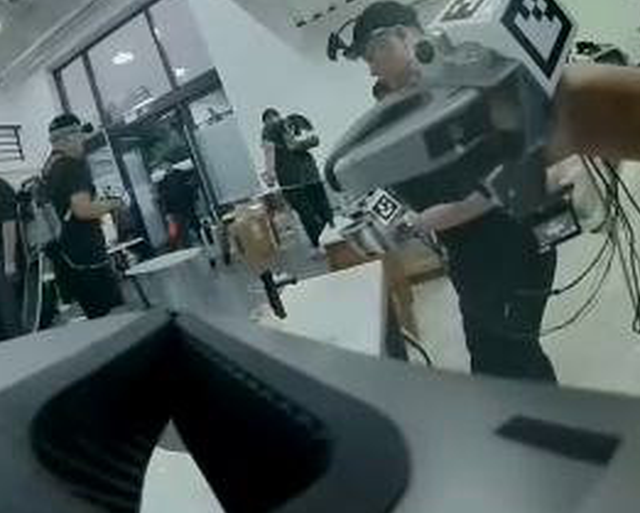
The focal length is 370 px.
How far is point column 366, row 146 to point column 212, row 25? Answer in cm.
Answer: Around 515.4 centimetres.
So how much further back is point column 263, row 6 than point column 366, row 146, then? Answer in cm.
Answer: 250.3 centimetres behind.
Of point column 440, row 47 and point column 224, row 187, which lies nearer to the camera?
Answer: Point column 440, row 47 is in front.
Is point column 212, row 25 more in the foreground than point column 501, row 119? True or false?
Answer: false
